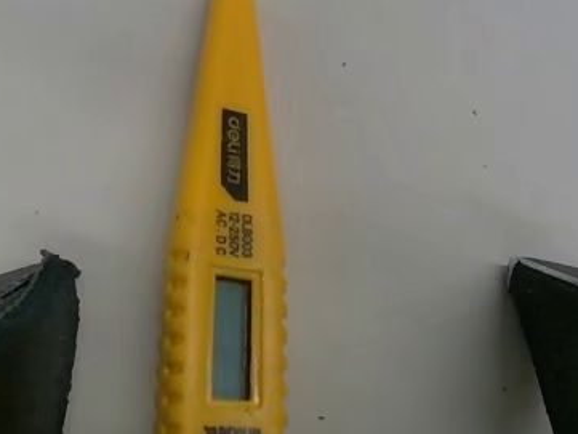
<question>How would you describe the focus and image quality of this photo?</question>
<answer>The picture is slightly soft and grainy, though the larger printed text can still be read.</answer>
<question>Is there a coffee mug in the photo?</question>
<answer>No, there isn't.</answer>
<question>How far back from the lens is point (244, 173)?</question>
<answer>9.2 centimeters from the camera.</answer>
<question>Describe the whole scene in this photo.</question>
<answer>A yellow voltage tester pen with a small display window and a black brand label lies on a plain, pale surface dotted with a few dark specks. Its narrow end points toward the top of the photo. Dark gripper fingers show at the left and right edges.</answer>
